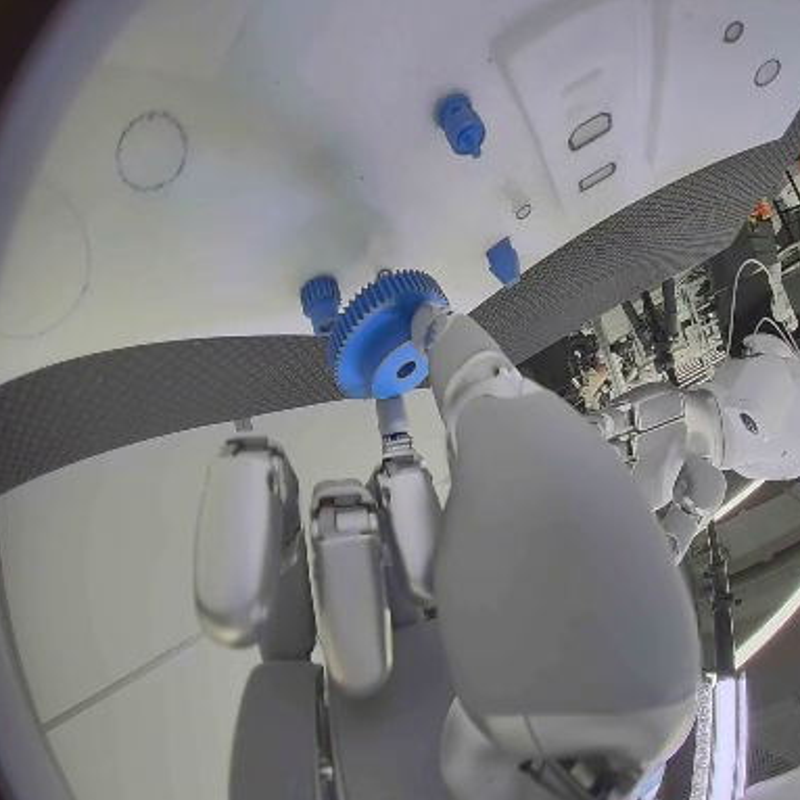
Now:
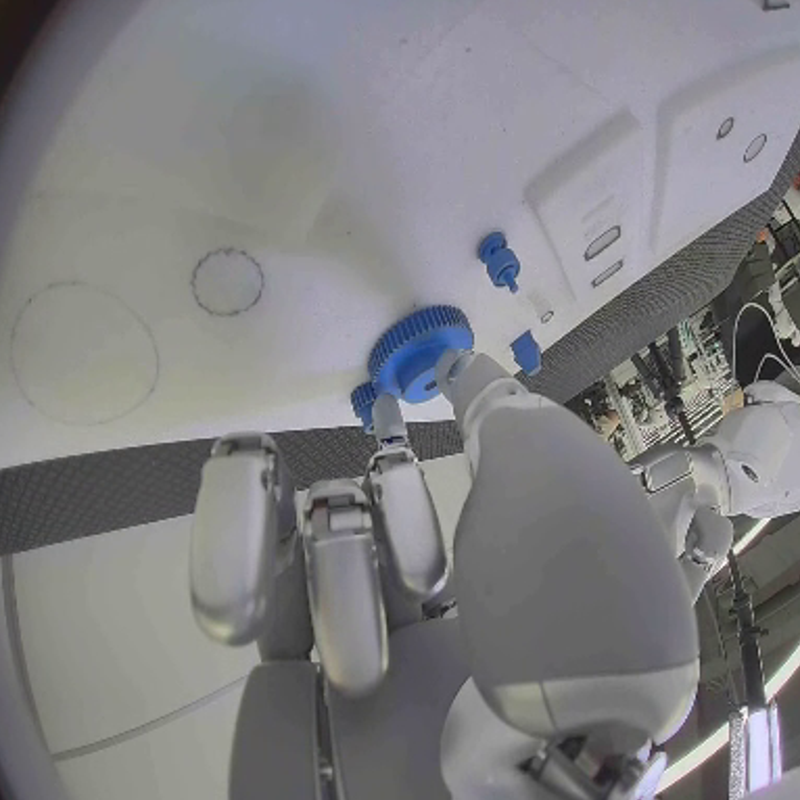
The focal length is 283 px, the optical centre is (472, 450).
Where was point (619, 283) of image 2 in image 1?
[611, 196]
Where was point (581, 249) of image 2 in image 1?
[564, 134]
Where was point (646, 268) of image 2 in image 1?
[642, 189]
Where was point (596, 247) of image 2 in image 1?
[582, 135]
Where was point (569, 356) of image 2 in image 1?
[554, 285]
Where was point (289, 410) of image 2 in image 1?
[232, 311]
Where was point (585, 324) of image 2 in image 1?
[573, 247]
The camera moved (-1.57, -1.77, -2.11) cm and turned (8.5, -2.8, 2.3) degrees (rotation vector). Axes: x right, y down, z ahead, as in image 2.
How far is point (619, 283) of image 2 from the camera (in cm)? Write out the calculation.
Same point in image 1: (611, 196)
Lens distortion: too large to triangulate
Estimated depth ≈ 20.1 cm
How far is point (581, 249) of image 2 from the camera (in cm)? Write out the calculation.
Same point in image 1: (564, 134)
Lens distortion: too large to triangulate
Estimated depth ≈ 13.4 cm
